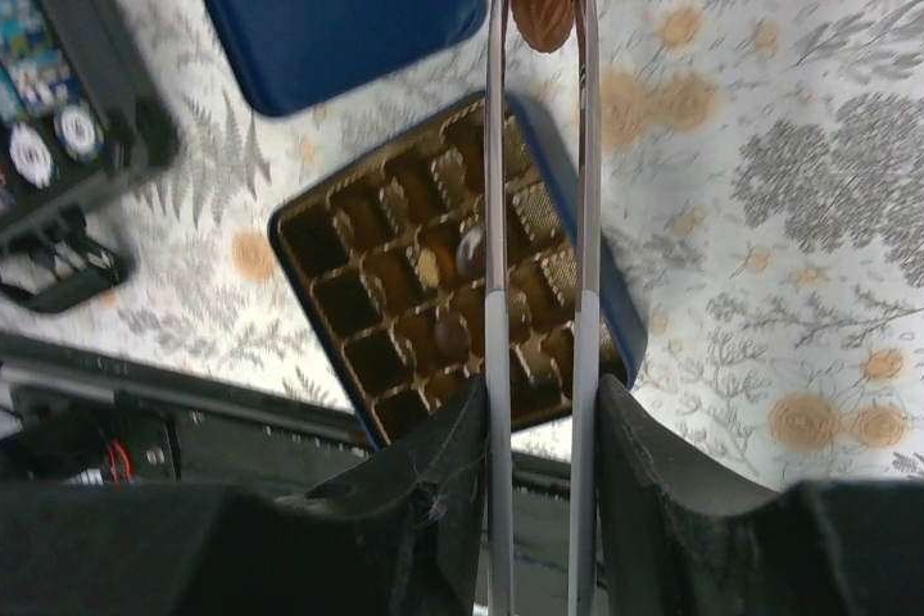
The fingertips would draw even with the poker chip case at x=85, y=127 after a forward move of 10 inches.
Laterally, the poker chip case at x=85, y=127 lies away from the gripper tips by 12 inches to the left.
